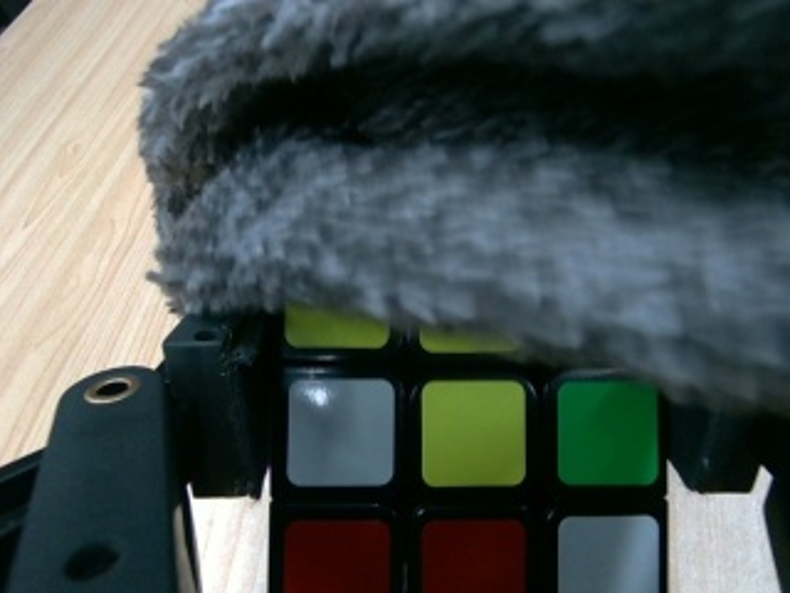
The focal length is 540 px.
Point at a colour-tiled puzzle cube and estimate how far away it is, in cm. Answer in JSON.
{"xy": [470, 460], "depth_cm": 8.2}
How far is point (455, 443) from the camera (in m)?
0.08
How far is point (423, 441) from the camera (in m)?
0.08
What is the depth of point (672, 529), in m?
0.15
